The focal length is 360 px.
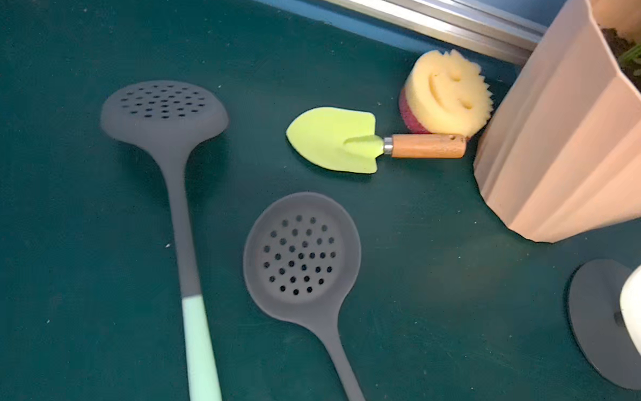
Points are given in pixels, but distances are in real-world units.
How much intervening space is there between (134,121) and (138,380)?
0.187 metres

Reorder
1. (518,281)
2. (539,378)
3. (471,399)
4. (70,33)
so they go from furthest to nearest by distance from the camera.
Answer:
1. (70,33)
2. (518,281)
3. (539,378)
4. (471,399)

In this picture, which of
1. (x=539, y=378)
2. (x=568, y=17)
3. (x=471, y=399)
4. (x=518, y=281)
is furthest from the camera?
(x=518, y=281)

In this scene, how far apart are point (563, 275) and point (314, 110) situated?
0.323 m

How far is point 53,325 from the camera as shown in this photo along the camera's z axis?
0.896 feet

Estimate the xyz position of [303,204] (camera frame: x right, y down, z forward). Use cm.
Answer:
(-1.2, 0.5, 29.2)

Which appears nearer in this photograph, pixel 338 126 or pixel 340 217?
pixel 340 217

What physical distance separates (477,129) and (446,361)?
0.759 feet

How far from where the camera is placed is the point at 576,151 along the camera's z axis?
0.265 meters

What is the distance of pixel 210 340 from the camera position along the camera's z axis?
273mm

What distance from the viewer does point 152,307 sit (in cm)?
28.9

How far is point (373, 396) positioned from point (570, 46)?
0.952ft

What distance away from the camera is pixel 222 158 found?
35.9cm

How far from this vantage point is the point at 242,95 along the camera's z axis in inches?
15.55

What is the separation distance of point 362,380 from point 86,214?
262 millimetres

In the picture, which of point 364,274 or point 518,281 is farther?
point 518,281

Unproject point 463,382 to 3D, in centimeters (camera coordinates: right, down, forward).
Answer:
(13.3, 15.8, 30.6)

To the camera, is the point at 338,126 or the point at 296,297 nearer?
the point at 296,297

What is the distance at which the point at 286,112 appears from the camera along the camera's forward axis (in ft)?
1.299

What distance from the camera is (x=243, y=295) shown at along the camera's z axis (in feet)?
0.999

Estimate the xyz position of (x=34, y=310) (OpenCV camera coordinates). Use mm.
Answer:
(-208, 77, 276)

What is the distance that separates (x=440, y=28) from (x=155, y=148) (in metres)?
0.308

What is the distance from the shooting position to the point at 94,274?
293 millimetres
